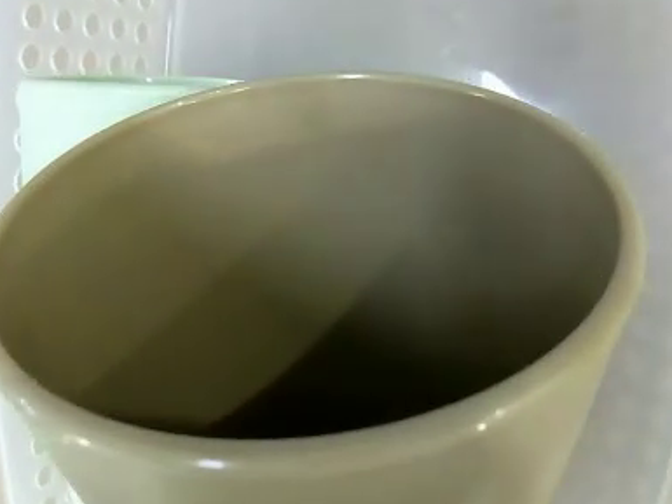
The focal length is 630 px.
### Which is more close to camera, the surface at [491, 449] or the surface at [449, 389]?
surface at [491, 449]

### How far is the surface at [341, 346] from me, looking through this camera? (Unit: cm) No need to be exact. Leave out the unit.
15

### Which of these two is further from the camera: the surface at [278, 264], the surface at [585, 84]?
surface at [585, 84]

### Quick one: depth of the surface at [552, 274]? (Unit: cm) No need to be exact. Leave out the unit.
11

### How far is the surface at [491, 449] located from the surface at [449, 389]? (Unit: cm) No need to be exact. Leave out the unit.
8

